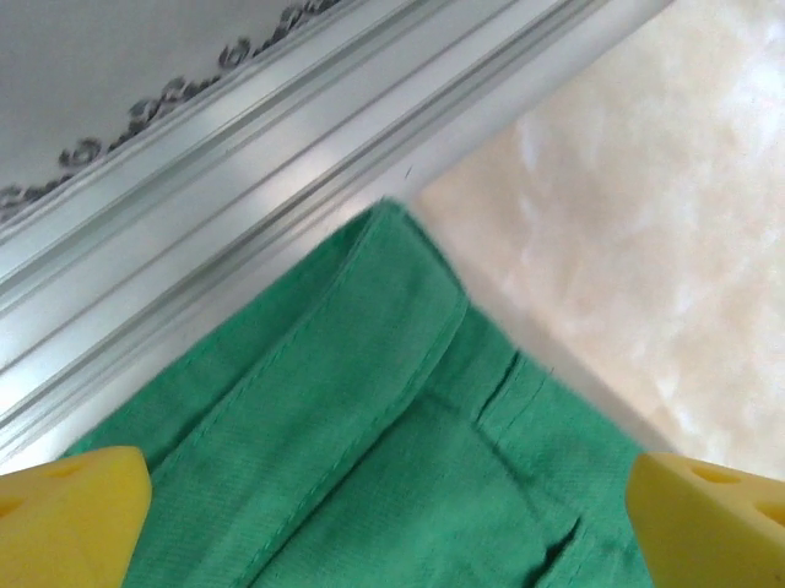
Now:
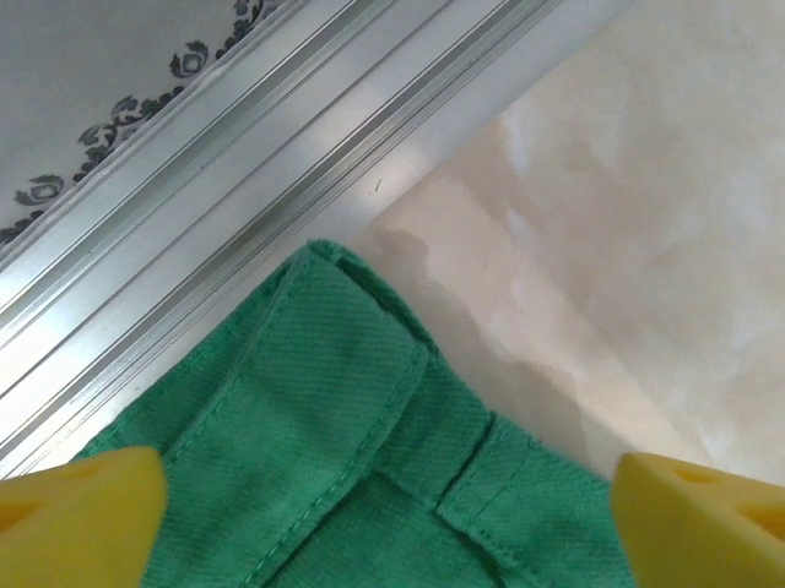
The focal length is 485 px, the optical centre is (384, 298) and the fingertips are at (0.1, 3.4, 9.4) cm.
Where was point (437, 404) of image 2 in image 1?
[476, 338]
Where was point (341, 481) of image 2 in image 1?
[402, 397]
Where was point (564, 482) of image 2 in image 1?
[569, 403]
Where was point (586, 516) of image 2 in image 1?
[585, 431]
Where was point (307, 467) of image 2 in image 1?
[374, 385]
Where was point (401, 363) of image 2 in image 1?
[450, 303]
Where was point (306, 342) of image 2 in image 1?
[382, 279]
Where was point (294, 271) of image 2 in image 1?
[376, 218]
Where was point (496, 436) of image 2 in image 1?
[521, 365]
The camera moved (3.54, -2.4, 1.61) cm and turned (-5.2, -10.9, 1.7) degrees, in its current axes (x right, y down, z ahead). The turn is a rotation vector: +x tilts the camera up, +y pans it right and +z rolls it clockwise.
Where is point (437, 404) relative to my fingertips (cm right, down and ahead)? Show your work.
Match in image 1: (476, 338)
Lens distortion: small
With the camera's turn undone = (476, 338) rotated by (5.2, 10.9, -1.7) degrees = (577, 290)
Parallax in x = 577 - 437 = 140 px
Pixels from centre = 577 - 384 = 193 px
Depth = (focal length · move right - pixels from centre · move ahead) / parallax = (485 · 3.54 - 193 · 1.61) / 140 = (1716.9 - 310.73) / 140 = 1406.17 / 140 = 10.0 cm
Right of the camera = (x - centre x) · depth / focal length = (437 - 384) · 10.0 / 485 = 1.1 cm
Down from the camera = (y - centre y) · depth / focal length = (404 - 298) · 10.0 / 485 = 2.2 cm
From the fingertips = (right, down, depth) - fingertips = (1.1, 2.2, 10.0) - (0.1, 3.4, 9.4) = (1.0, -1.2, 0.6) cm
Would the fingertips close on that exact spot? maybe
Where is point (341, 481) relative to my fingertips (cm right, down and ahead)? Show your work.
Match in image 1: (402, 397)
Lens distortion: small
With the camera's turn undone = (402, 397) rotated by (5.2, 10.9, -1.7) degrees = (498, 352)
Parallax in x = 498 - 341 = 157 px
Pixels from centre = 498 - 384 = 114 px
Depth = (focal length · move right - pixels from centre · move ahead) / parallax = (485 · 3.54 - 114 · 1.61) / 157 = (1716.9 - 183.54) / 157 = 1533.36 / 157 = 9.8 cm
Right of the camera = (x - centre x) · depth / focal length = (341 - 384) · 9.8 / 485 = -0.9 cm
Down from the camera = (y - centre y) · depth / focal length = (481 - 298) · 9.8 / 485 = 3.7 cm
From the fingertips = (right, down, depth) - fingertips = (-0.9, 3.7, 9.8) - (0.1, 3.4, 9.4) = (-1.0, 0.3, 0.4) cm
Would the fingertips close on that exact spot? yes
